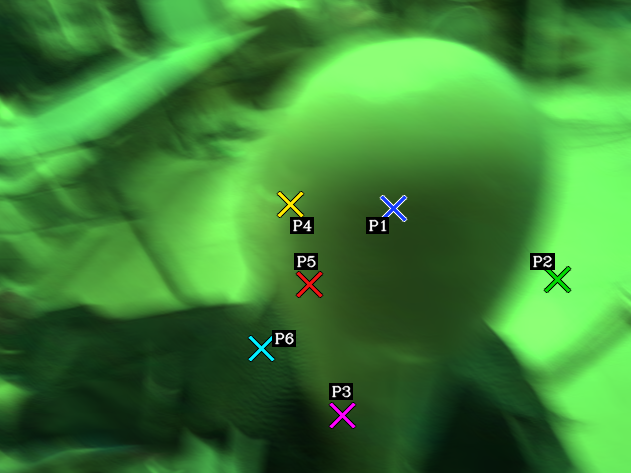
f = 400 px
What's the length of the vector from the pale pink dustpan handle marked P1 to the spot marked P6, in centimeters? roughly 3.0 centimeters
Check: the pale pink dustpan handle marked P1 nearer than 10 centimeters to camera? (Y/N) Y
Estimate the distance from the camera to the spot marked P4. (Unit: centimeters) roughly 6.0 centimeters
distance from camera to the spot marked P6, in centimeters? roughly 6.3 centimeters
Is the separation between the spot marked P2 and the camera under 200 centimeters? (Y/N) Y
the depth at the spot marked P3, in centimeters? roughly 6.0 centimeters
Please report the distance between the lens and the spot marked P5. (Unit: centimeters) roughly 6.1 centimeters
